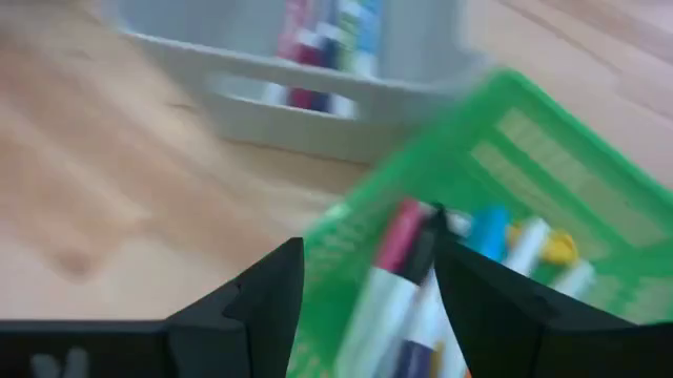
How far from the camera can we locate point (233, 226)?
0.568 ft

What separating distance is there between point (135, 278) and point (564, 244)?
0.209 metres

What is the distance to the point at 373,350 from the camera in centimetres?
12.7

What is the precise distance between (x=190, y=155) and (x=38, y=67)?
11.4cm

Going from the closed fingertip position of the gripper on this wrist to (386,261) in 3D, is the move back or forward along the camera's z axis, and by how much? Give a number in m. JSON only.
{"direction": "forward", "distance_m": 0.032}

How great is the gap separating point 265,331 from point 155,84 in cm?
18.5

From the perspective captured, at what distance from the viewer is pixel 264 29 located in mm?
214

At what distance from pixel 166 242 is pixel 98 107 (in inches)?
3.66

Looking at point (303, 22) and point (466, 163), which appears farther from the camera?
point (303, 22)

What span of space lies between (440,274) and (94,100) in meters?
0.210

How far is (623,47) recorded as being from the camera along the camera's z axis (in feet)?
0.712

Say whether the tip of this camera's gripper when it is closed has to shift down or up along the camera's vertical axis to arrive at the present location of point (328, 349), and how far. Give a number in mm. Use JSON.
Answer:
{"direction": "down", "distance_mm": 52}

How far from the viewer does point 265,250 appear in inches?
6.67

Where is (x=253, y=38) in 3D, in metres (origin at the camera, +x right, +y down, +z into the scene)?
(-0.052, -0.095, 0.212)

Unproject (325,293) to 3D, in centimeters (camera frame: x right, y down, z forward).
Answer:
(-0.6, 4.8, 16.1)

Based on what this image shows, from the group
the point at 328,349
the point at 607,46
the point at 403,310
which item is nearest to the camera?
the point at 403,310

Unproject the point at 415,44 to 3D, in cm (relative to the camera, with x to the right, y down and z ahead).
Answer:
(4.9, -9.1, 21.0)

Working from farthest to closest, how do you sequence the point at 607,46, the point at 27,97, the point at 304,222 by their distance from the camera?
the point at 607,46, the point at 27,97, the point at 304,222

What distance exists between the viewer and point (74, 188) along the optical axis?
0.177 metres

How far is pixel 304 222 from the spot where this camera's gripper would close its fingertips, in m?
0.071

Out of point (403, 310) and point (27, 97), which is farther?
point (27, 97)

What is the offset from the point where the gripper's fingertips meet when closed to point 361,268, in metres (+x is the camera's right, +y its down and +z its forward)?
(0.001, 0.019, 0.056)

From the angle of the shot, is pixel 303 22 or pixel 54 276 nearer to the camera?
pixel 54 276

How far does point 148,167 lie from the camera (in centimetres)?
18.2

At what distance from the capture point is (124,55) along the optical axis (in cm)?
20.6

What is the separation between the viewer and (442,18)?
0.188m

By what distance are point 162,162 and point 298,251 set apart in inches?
4.95
